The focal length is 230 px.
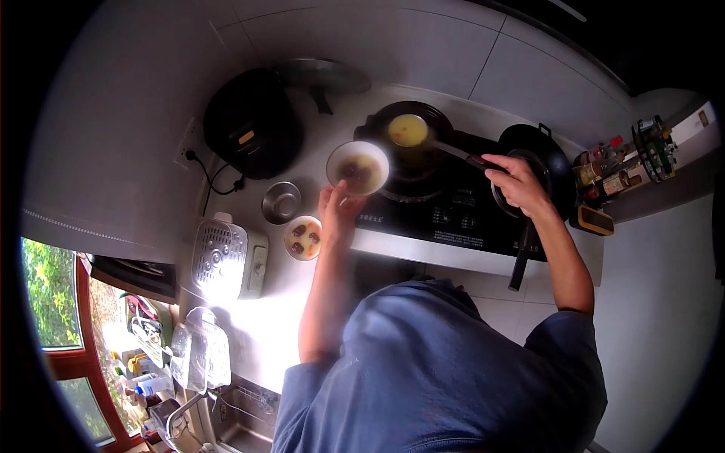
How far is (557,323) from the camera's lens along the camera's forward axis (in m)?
0.263

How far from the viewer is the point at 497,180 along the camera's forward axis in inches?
13.64

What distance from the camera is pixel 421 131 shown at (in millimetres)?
512

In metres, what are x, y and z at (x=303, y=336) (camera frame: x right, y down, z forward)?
(-0.142, 0.208, 0.381)

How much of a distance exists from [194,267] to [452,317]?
29.68 inches

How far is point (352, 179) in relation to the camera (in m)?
0.478

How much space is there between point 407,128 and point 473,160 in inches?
7.57

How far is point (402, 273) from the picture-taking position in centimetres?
143.4

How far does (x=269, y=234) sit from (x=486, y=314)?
1534mm

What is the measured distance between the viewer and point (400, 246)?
678mm

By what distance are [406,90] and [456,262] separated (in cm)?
61.5

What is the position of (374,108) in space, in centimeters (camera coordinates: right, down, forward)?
(-1.8, -41.7, 75.7)

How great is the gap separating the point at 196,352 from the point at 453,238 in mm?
1052

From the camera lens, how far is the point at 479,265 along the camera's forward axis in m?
0.771

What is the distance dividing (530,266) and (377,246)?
5.098ft

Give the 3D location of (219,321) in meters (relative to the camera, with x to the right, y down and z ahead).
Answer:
(-0.579, 0.348, 0.643)

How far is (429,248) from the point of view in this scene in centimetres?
70.1

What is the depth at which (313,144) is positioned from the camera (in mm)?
776
